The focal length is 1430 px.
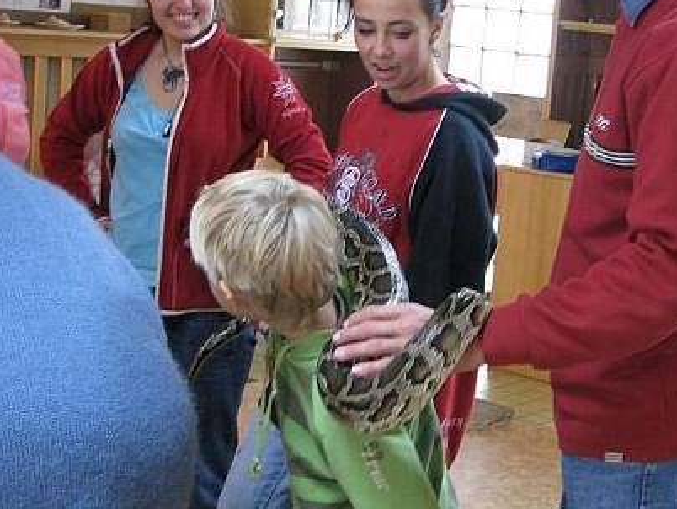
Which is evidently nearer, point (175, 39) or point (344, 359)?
point (344, 359)

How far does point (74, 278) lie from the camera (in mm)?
1741

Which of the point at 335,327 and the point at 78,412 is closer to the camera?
the point at 78,412

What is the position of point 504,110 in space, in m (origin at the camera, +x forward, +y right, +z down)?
(2.88, 0.34, -0.29)

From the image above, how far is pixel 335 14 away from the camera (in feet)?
23.0

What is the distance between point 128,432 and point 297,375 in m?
0.44

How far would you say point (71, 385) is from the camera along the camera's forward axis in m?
1.66

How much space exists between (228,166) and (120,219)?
0.27 metres

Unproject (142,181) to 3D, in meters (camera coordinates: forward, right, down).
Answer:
(3.20, -0.43, -0.16)

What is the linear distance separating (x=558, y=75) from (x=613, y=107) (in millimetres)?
5036

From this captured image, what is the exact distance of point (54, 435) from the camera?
1637mm

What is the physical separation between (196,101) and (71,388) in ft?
5.24

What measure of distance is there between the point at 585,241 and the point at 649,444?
0.30 metres

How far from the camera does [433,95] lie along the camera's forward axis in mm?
2744

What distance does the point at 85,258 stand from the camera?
1.78 metres

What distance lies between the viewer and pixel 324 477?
2.10 metres

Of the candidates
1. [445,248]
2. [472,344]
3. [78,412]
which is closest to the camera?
[78,412]

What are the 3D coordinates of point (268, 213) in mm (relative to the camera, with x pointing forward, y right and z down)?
(1939, -94, -56)

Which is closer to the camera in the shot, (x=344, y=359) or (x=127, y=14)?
(x=344, y=359)

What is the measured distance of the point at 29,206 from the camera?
5.91 feet

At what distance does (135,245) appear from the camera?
3.23 metres

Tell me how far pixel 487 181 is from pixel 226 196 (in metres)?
0.85

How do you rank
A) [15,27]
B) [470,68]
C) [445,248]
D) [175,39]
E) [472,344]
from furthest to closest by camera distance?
1. [470,68]
2. [15,27]
3. [175,39]
4. [445,248]
5. [472,344]
